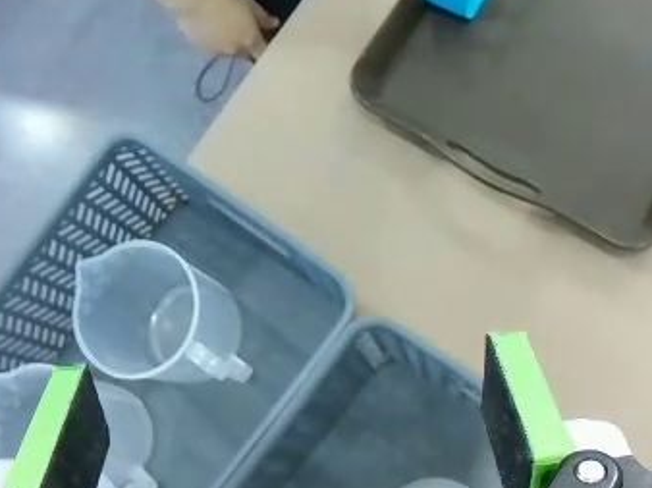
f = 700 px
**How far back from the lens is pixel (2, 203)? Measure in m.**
about 1.707 m

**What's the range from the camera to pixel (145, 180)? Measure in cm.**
about 53.8 cm

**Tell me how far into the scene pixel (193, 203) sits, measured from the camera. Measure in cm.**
about 59.3 cm

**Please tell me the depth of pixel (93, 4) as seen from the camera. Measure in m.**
about 1.828 m

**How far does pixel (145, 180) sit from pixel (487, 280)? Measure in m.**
about 0.279 m

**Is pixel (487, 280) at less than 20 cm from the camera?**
no

